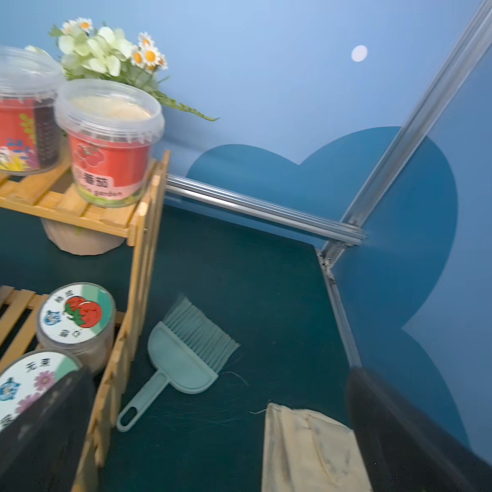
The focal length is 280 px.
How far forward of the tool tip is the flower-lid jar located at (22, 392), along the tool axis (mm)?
Roughly 107 millimeters ahead of the tips.
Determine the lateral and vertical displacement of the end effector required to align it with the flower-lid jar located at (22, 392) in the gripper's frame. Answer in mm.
Shift 186 millimeters left and 157 millimeters down.
